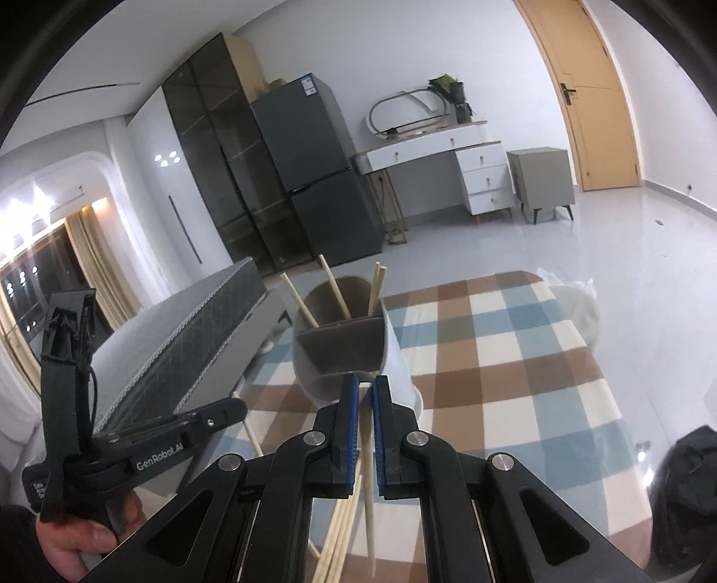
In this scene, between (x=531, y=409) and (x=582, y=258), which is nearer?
(x=531, y=409)

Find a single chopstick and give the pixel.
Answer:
(367,471)

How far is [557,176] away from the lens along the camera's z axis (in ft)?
4.190

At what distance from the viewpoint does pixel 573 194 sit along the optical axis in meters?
1.300

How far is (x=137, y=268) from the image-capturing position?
233.6 centimetres

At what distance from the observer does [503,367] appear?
0.338 meters

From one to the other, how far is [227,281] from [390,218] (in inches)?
60.05

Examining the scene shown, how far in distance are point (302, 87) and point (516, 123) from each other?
1.678m

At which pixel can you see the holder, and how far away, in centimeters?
(349, 354), 29.9 centimeters

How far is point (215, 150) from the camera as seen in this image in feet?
5.657

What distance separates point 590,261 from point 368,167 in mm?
1456

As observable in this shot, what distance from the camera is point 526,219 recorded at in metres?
1.633

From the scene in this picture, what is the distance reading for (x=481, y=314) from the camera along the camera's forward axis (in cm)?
44.9

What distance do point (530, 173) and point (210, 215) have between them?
8.179 ft

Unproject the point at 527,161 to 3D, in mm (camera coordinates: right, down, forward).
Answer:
(990, -916, 1295)

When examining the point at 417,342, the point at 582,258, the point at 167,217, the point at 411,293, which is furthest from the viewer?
the point at 167,217

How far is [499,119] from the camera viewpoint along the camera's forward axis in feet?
5.396

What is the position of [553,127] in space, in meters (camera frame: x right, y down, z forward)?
(1.606, -1.576, 1.550)

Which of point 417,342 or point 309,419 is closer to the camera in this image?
point 309,419
